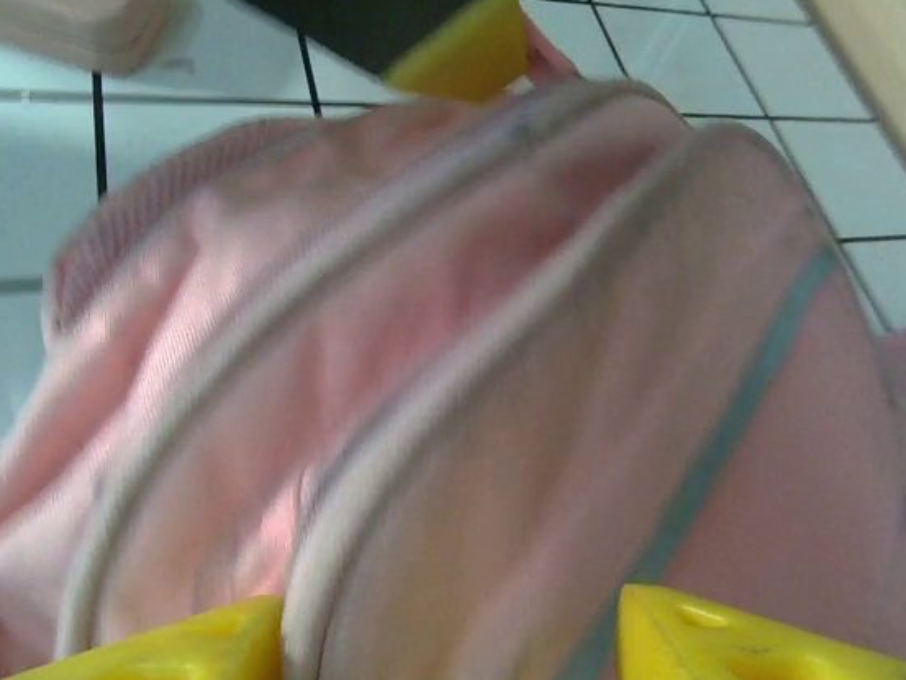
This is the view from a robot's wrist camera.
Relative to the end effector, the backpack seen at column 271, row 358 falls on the left.
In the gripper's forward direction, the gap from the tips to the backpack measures 3 centimeters.
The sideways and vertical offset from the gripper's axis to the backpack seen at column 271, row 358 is 3 centimeters left and 3 centimeters up.
